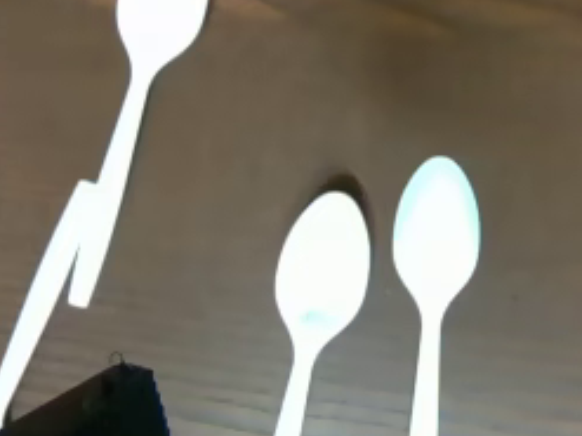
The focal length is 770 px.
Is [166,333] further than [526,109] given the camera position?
Yes

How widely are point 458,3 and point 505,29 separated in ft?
0.080

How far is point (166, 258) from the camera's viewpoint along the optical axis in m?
0.349

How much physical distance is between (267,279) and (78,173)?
0.093 meters

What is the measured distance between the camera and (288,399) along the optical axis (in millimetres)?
340

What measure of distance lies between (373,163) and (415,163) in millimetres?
19

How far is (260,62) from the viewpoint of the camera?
34.4cm

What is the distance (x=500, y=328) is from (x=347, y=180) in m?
0.093

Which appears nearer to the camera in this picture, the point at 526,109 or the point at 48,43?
the point at 526,109

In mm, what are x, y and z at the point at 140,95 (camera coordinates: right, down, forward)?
(-63, -54, 351)

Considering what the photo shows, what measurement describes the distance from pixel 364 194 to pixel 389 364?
0.241 feet

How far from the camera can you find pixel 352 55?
1.111 feet

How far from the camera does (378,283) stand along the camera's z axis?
0.336m

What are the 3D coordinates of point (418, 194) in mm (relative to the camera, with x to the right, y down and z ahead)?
(56, -10, 332)

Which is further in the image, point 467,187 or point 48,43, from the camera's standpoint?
point 48,43

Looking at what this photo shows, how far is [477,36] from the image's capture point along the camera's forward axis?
331 millimetres

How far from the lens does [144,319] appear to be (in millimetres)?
350

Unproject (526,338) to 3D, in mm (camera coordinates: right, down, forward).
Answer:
(102, 53, 326)

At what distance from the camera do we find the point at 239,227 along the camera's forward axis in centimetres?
34.5

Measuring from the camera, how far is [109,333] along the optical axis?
1.154 ft

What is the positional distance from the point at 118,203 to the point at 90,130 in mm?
34
